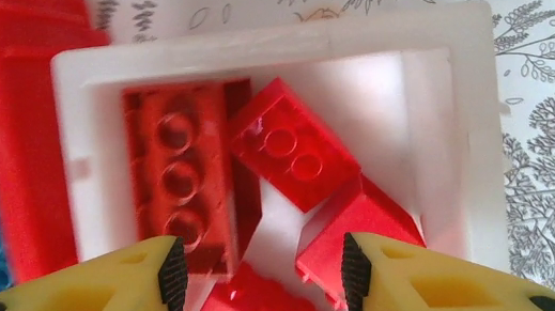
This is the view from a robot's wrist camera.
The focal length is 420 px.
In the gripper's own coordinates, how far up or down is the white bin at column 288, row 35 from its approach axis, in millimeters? 39 mm up.
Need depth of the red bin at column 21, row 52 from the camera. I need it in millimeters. 139 mm.
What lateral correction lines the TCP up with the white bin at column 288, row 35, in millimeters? 7 mm to the right.
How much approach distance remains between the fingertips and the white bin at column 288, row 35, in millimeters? 37 mm.
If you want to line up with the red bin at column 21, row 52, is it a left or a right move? Left.
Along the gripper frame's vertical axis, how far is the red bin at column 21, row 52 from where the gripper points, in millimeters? 26 mm up.
